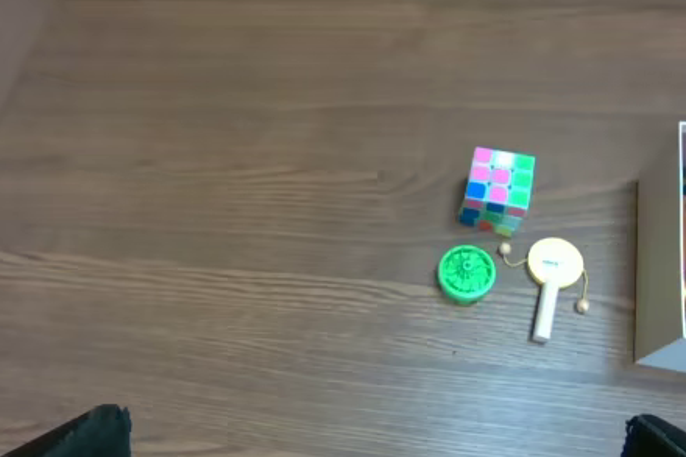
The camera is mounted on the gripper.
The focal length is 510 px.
> How far into the scene is the round green ridged disc, counting from the camera?
(a) 735 mm
(b) 460 mm
b
> How far into the scene is the multicoloured puzzle cube, counting from the camera?
(a) 980 mm
(b) 458 mm
b
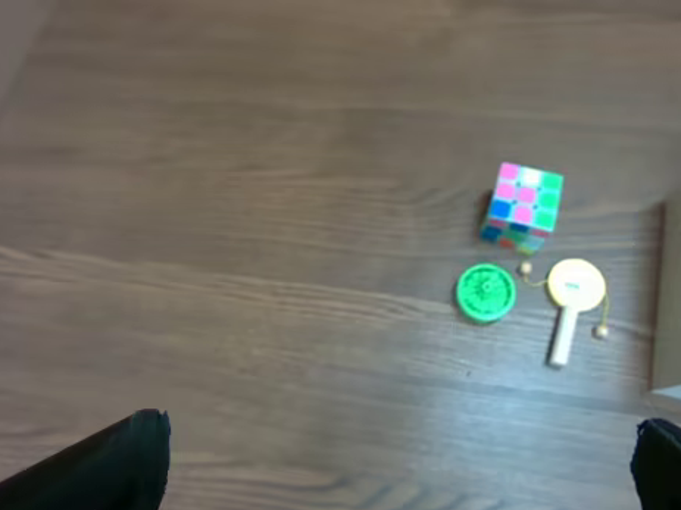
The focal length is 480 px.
> How far into the scene is the white handle, counting from the camera?
(a) 421 mm
(b) 628 mm
(c) 282 mm
(d) 189 mm
a
> How far into the scene is the multicoloured puzzle cube, counting from the camera?
(a) 283 mm
(b) 602 mm
(c) 412 mm
c
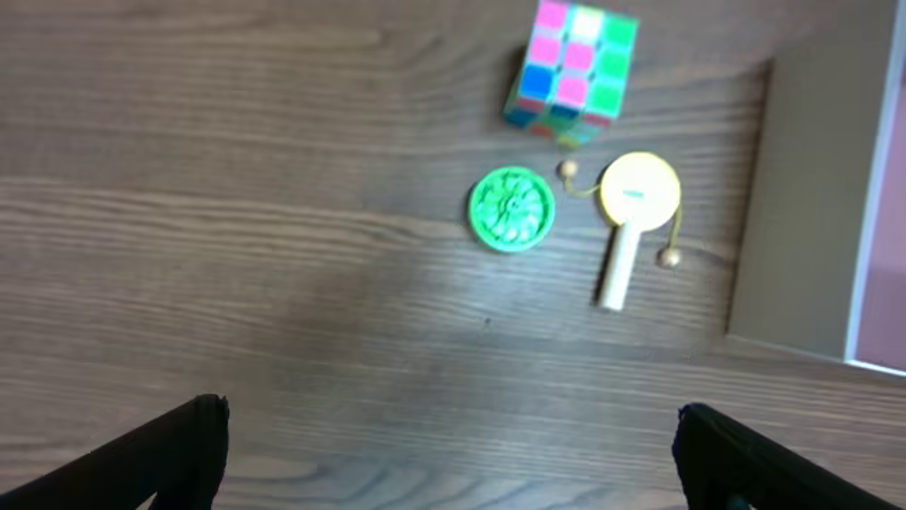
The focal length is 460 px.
> How far into the scene is the multicoloured puzzle cube, counting from the camera?
(a) 1163 mm
(b) 247 mm
(c) 536 mm
b
> How far into the scene is the white handle, counting from the camera?
(a) 288 mm
(b) 516 mm
a
